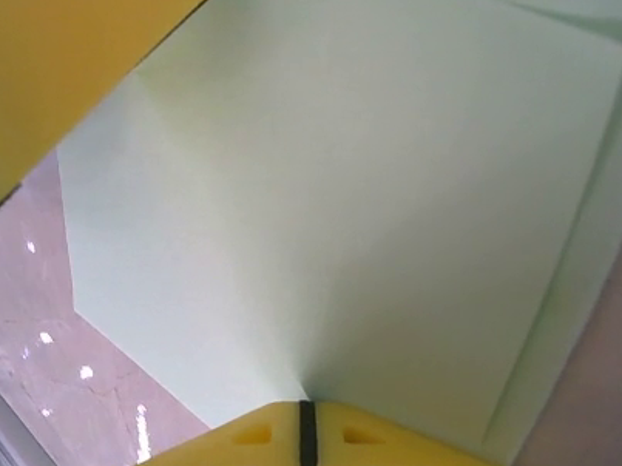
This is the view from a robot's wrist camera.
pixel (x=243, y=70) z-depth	3.0in.
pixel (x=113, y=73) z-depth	2.1in.
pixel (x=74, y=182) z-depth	4.6in.
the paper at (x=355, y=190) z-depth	2.8in.
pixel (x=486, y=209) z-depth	2.4in.
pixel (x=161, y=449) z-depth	5.5in.
